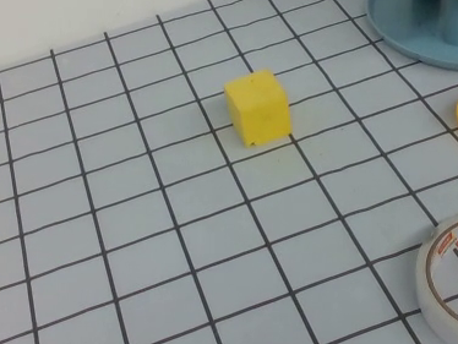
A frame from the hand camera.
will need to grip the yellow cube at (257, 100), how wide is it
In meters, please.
Close to 0.041 meters.
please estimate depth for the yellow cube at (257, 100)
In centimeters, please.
It's about 49.3 centimeters away.
